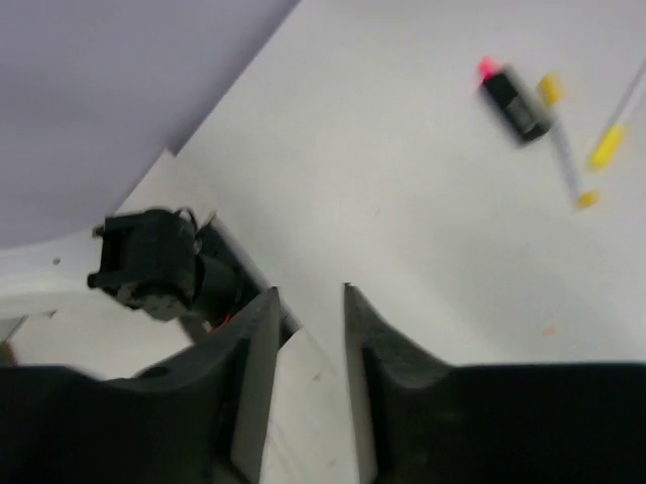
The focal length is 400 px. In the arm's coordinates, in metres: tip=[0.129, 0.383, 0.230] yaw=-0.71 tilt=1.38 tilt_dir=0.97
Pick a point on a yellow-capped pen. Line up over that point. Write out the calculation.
Yellow-capped pen: at (550, 90)
Going straight down, the gripper lands at: (450, 372)
Gap right in the picture ≈ 0.121 m
Gap up in the picture ≈ 0.212 m
Picture right, in the arm's axes = (cos(yaw), sin(yaw)) = (cos(-0.71), sin(-0.71)) = (0.758, -0.652)
Picture up, in the arm's axes = (-sin(yaw), cos(yaw)) = (0.652, 0.758)
Move = gap right * picture right + gap up * picture up = 0.121 * (0.758, -0.652) + 0.212 * (0.652, 0.758) = (0.230, 0.082) m
New position = tip + move = (0.129, 0.383) + (0.230, 0.082) = (0.359, 0.465) m
Length of the move = sqrt(0.230^2 + 0.082^2) = 0.244 m
Lined up already (within 0.02 m)? 0.244 >= 0.02, so no
